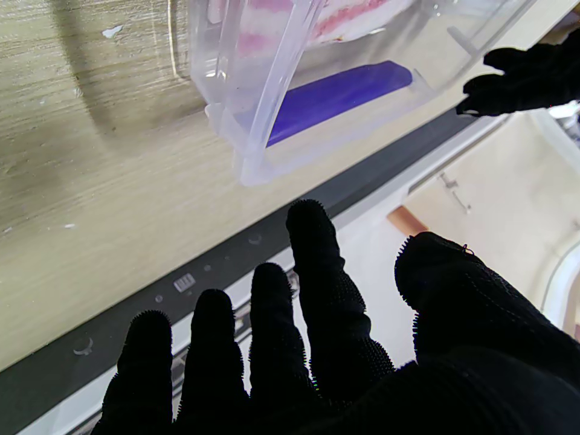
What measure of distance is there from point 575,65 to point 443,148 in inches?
21.00

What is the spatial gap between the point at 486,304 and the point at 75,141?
18.6 centimetres

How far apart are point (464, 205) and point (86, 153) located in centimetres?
69.7

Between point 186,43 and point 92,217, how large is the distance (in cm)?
14.1

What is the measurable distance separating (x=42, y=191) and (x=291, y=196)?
36.2 cm

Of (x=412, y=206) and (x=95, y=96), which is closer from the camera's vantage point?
(x=95, y=96)

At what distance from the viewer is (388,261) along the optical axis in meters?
0.57

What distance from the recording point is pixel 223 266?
483mm

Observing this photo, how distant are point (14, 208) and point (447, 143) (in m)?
0.75

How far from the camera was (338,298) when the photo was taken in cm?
10.8

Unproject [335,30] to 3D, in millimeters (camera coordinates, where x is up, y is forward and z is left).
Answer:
(104, 183, -25)

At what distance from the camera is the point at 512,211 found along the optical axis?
713 mm

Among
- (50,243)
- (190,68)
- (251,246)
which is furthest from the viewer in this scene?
(251,246)

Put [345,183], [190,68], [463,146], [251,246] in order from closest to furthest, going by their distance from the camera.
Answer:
[190,68], [251,246], [345,183], [463,146]

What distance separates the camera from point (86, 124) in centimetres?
16.2

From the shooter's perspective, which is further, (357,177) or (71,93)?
(357,177)

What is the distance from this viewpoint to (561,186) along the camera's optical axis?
2.499 ft

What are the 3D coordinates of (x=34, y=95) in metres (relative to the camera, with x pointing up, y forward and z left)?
(0.049, 0.135, 0.102)

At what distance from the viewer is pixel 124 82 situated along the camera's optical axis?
155 mm

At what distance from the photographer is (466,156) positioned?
2.387 ft

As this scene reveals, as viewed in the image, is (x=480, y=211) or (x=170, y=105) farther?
(x=480, y=211)

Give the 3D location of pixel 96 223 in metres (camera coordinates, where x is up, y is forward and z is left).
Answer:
(-0.004, 0.242, 0.139)

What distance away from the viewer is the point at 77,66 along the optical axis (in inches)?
5.32
